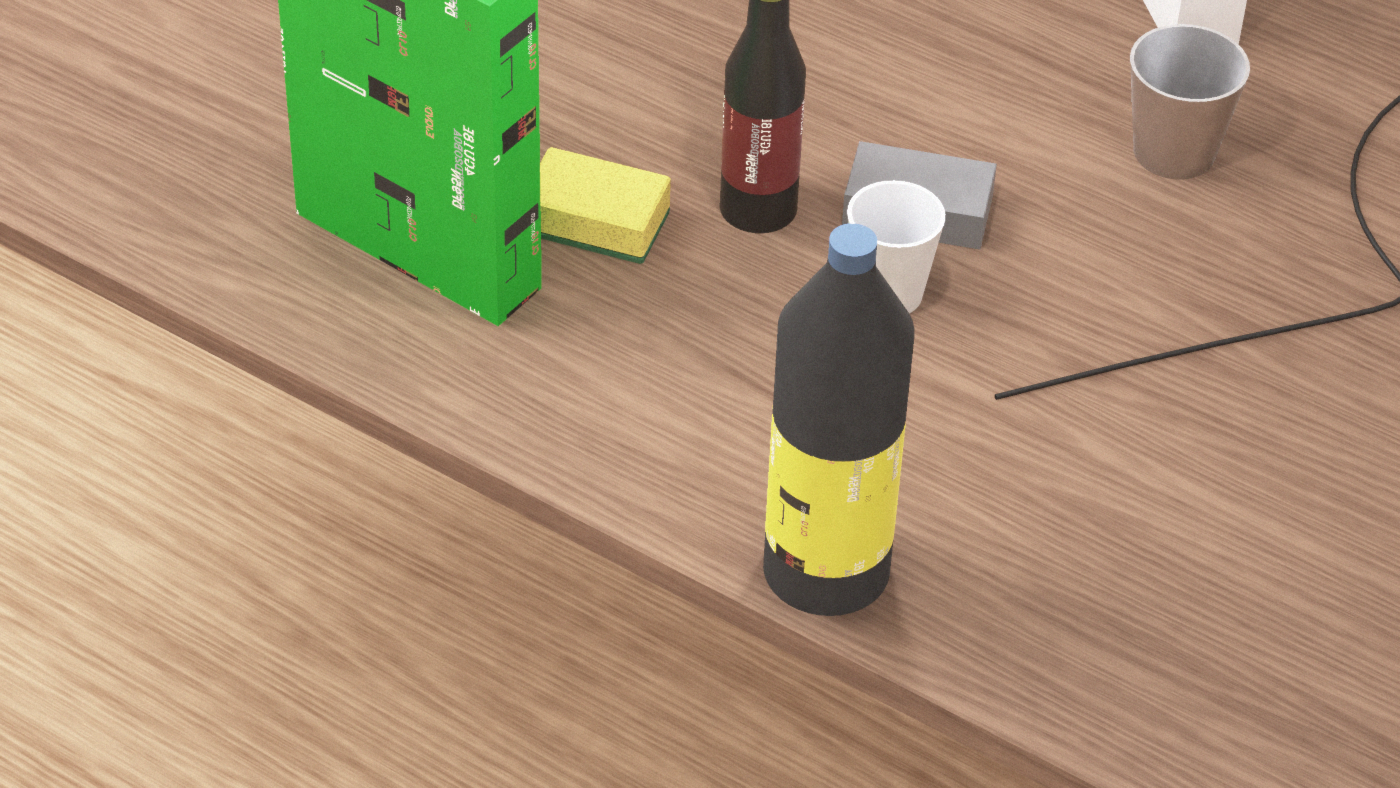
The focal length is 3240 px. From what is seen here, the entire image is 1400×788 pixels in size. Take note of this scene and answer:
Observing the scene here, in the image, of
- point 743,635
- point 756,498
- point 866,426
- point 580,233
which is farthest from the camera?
point 743,635

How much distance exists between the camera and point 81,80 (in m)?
2.582

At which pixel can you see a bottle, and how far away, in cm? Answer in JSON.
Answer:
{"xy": [837, 432], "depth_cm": 208.4}

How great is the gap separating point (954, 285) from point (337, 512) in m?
0.936

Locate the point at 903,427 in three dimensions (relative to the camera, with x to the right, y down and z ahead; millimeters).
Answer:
(133, 22, 2123)

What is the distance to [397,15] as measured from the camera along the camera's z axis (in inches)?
88.65

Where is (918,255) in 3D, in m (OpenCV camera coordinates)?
(0.159, -0.101, 2.366)

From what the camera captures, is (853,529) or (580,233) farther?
(580,233)

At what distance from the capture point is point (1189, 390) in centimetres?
237.4

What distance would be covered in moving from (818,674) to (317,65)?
3.112 feet

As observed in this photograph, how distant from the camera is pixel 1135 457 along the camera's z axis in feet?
7.630

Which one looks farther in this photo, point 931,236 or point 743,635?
point 743,635

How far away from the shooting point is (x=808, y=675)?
10.010 feet

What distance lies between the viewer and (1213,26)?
2628 millimetres

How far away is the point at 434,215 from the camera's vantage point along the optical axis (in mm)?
2367

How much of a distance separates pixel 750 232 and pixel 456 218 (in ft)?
0.820

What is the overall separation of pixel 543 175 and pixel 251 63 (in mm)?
295

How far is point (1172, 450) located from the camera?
233.1 cm
